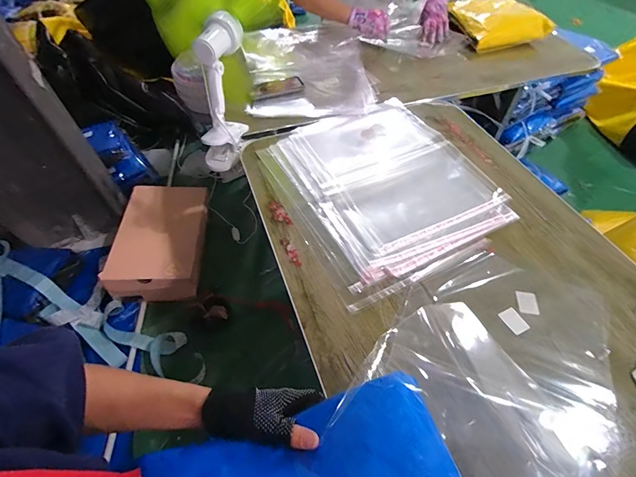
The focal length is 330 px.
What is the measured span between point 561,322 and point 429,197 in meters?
0.309

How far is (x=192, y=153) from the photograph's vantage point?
4.765 ft

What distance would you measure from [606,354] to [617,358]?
0.020 metres

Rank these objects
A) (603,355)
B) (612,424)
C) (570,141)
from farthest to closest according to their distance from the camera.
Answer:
(570,141) > (603,355) > (612,424)

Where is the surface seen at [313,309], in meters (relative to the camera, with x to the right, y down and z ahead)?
(-0.008, 0.115, 0.533)

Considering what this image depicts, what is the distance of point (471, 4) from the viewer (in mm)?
1178

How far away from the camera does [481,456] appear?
1.343ft

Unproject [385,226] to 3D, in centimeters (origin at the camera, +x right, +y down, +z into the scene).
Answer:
(13.0, -2.3, 63.0)

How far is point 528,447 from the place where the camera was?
1.269 feet

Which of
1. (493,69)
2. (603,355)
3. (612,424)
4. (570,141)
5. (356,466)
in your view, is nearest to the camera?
(356,466)

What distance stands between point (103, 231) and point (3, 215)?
0.284 meters

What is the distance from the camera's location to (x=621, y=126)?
4.846ft

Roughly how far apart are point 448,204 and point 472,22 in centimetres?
83.2

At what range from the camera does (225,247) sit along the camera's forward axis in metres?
1.193

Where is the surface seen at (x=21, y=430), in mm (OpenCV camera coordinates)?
(-201, 130, 223)

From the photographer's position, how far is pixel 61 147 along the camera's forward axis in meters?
1.008

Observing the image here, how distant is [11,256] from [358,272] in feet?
3.816

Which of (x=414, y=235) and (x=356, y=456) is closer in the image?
(x=356, y=456)

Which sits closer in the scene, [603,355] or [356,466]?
[356,466]

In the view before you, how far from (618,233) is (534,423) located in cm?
71.0

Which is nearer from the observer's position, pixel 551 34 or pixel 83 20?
pixel 551 34

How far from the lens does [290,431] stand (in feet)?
1.120

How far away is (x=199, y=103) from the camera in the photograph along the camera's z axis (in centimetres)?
123.1
